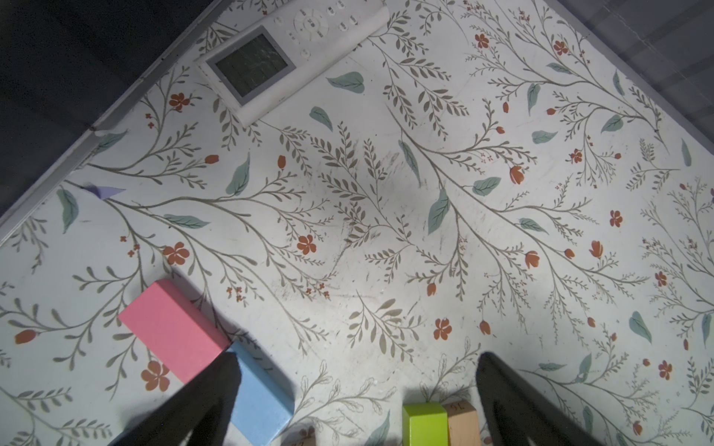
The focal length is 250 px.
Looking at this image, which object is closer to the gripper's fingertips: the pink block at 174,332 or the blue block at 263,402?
the blue block

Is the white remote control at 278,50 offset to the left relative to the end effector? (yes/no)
yes

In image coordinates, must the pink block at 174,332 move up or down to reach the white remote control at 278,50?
up

